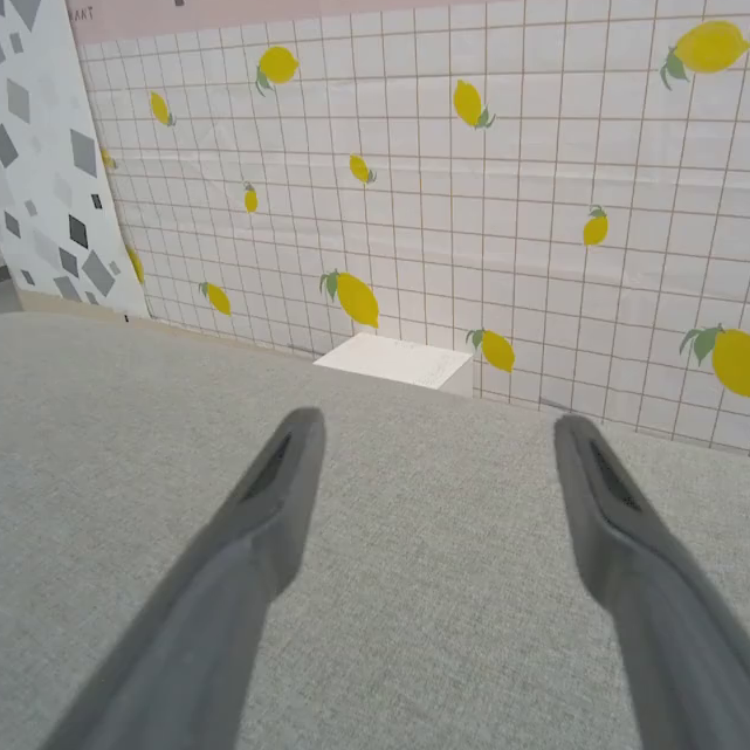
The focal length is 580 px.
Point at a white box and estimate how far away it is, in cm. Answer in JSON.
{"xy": [392, 359], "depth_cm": 91.5}
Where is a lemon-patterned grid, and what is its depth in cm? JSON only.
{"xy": [699, 155], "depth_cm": 65.0}
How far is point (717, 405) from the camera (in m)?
0.759
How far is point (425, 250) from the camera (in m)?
0.885
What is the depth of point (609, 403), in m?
0.840
